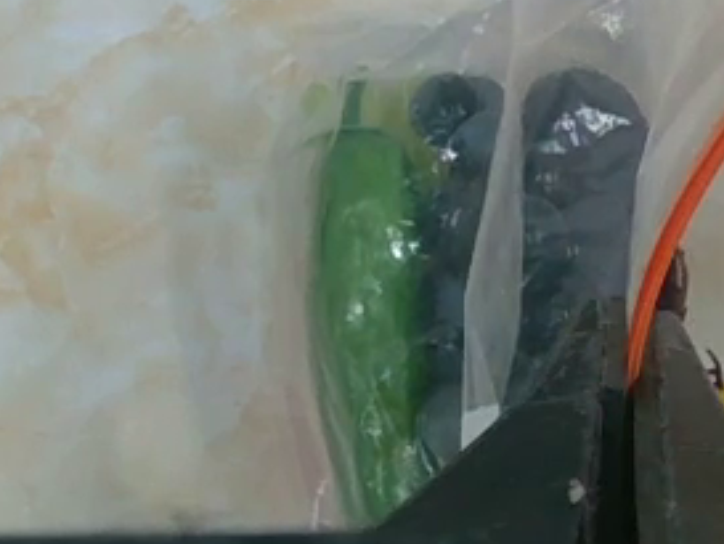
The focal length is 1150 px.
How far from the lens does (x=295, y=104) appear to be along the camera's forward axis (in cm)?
33.5

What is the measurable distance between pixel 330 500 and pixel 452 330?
0.239ft

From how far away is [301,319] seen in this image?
32.6 cm

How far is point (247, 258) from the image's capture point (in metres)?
0.327

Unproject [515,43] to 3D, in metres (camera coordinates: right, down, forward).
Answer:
(0.047, -0.070, 0.346)

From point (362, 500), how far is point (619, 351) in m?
0.181

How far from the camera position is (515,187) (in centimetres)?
27.2

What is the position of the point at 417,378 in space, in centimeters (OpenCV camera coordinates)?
(1.4, 2.4, 26.7)

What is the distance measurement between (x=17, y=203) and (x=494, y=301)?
0.133m

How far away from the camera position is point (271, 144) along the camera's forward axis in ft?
1.092

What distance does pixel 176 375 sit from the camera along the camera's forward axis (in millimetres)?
319

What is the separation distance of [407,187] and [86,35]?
0.107 meters

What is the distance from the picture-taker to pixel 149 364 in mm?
319

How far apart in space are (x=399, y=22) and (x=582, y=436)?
26.2 centimetres

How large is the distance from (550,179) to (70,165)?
13.1 cm

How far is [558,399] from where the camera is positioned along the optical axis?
108 mm

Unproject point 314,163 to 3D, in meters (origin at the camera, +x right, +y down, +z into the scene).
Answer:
(-0.012, -0.031, 0.332)

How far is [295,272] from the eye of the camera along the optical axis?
1.074ft
